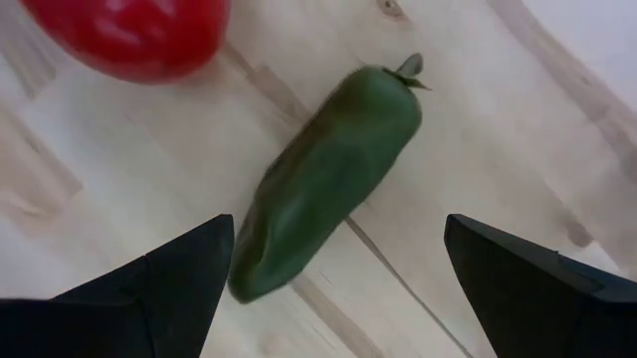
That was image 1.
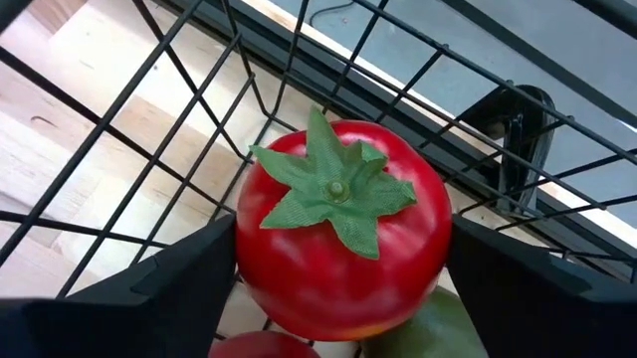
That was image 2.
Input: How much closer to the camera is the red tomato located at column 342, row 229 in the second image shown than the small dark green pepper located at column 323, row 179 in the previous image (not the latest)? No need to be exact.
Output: 5 cm
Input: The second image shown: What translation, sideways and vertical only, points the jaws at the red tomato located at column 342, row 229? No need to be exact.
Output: left by 0 cm; up by 2 cm
